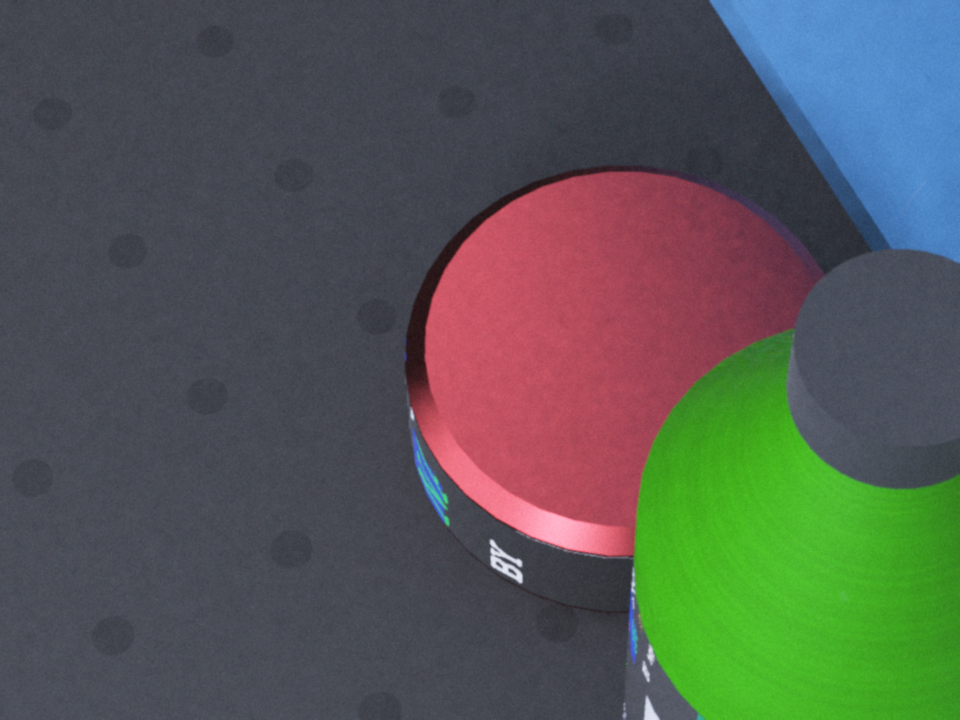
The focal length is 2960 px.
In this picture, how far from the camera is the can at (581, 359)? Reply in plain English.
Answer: Estimated at 56.2 cm.
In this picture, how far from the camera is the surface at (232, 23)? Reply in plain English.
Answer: Estimated at 64.2 cm.
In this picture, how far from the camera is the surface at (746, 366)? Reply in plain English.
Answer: Estimated at 44.1 cm.
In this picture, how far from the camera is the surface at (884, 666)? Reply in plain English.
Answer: Estimated at 42.1 cm.
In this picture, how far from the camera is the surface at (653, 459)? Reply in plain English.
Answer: Estimated at 44.7 cm.
